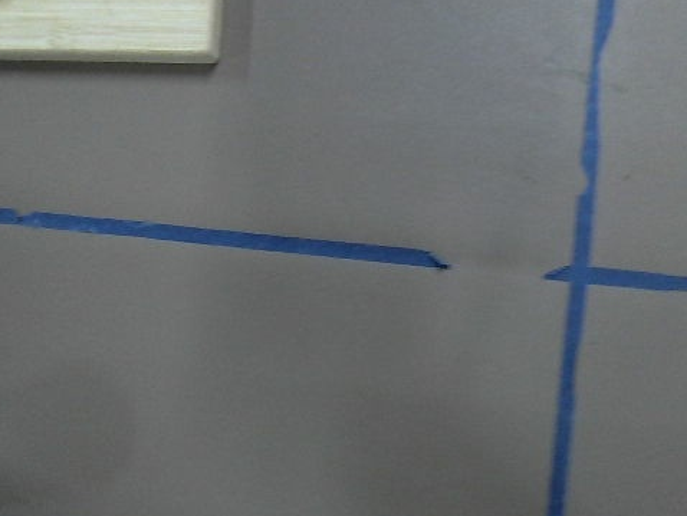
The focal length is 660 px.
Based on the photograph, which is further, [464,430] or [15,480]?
[15,480]

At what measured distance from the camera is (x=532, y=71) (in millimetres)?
382

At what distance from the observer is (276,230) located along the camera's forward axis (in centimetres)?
40.2

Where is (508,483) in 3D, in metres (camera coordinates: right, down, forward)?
(0.094, 0.129, 0.372)

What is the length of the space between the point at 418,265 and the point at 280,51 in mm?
154

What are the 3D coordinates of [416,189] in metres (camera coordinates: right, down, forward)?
(0.043, -0.040, 0.389)

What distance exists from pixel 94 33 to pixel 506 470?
0.35 m

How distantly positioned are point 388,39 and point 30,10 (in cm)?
21.9

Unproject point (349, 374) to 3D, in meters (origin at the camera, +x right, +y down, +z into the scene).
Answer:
(0.004, 0.069, 0.390)

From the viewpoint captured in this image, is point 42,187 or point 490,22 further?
point 42,187

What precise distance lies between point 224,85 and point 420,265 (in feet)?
0.53

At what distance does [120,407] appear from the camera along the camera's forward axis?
1.356 feet

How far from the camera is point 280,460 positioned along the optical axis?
395 millimetres

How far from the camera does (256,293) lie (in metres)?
0.40

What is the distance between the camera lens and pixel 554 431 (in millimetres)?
370

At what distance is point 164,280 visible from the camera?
0.41 meters

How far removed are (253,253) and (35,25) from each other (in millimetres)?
193

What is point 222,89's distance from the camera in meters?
0.41

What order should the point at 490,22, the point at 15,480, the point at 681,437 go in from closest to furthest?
the point at 681,437 → the point at 490,22 → the point at 15,480

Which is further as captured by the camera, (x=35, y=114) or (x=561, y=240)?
(x=35, y=114)

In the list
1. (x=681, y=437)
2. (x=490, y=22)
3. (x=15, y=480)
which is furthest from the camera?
(x=15, y=480)

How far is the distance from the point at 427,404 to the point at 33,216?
272 mm

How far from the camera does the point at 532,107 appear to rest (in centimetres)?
38.1
